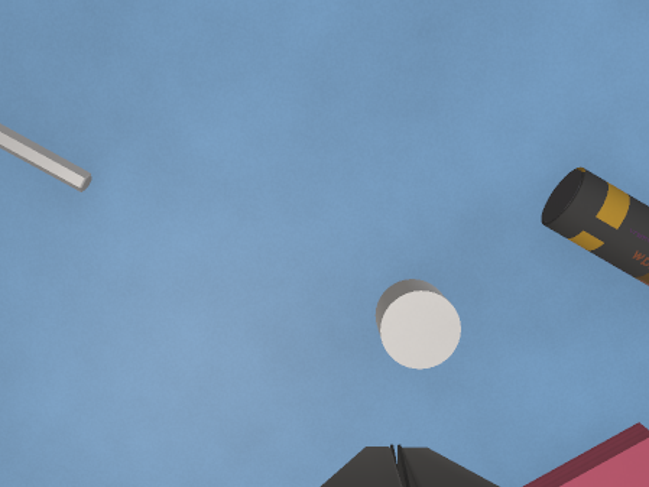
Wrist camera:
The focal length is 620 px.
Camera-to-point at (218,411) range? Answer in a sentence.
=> Along the camera's viewing axis, the point at (218,411) is 7.4 inches out.
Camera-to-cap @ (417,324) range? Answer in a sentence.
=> Along the camera's viewing axis, the cap @ (417,324) is 6.5 inches out.
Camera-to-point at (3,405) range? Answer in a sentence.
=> Along the camera's viewing axis, the point at (3,405) is 7.4 inches out.
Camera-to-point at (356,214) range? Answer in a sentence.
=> Along the camera's viewing axis, the point at (356,214) is 7.1 inches out.
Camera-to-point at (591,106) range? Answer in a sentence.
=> Along the camera's viewing axis, the point at (591,106) is 6.9 inches out.
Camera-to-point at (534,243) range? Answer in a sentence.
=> Along the camera's viewing axis, the point at (534,243) is 7.1 inches out.
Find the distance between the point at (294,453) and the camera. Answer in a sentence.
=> The point at (294,453) has a depth from the camera of 7.4 inches.
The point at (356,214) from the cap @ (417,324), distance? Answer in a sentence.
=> The point at (356,214) and the cap @ (417,324) sit about 1.5 inches from each other.
